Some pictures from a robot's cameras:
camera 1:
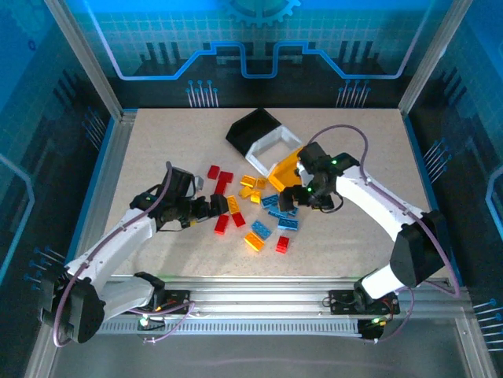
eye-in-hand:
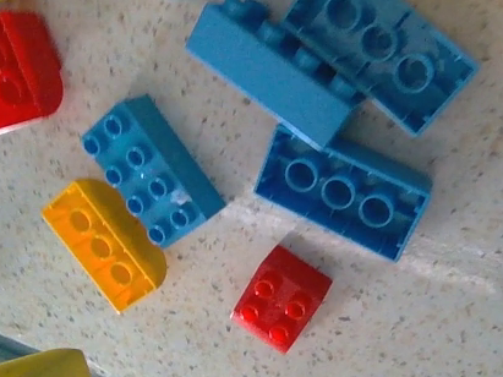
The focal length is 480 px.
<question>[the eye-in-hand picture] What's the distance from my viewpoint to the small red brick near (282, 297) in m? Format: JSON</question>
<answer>{"answer_m": 0.212}</answer>
